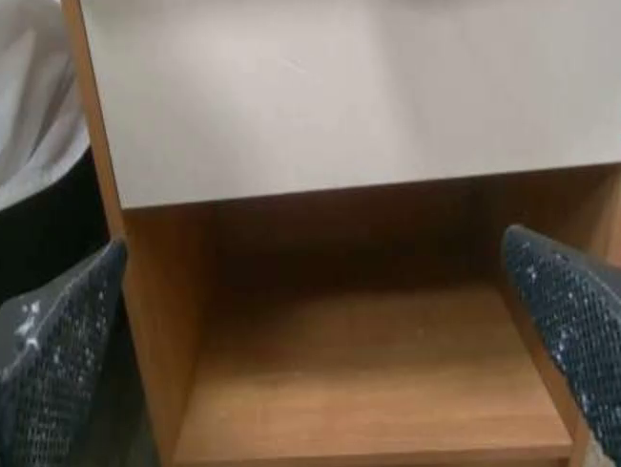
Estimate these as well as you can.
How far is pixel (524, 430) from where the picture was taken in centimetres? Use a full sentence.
The distance between the camera and pixel (524, 430) comes out to 46.8cm.

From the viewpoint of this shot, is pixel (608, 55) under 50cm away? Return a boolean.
True

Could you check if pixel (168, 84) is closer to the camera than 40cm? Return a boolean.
True

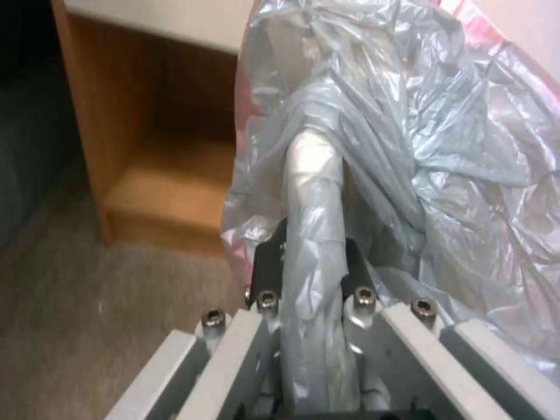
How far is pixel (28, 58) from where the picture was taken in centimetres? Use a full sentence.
The distance between the camera and pixel (28, 58) comes out to 42.3cm.

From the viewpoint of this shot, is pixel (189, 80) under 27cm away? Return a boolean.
False

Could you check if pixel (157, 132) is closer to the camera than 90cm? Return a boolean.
True

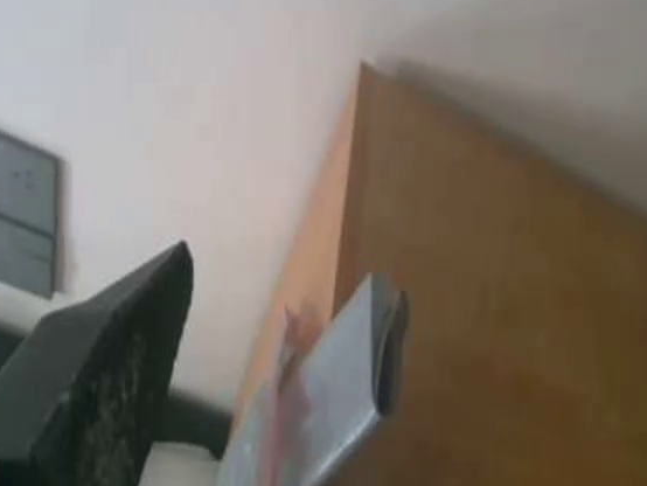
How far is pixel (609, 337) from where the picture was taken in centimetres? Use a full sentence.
The distance between the camera and pixel (609, 337) comes out to 43.2cm.

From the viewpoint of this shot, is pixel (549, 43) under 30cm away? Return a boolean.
False

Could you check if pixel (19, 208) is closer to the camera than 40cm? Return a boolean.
False

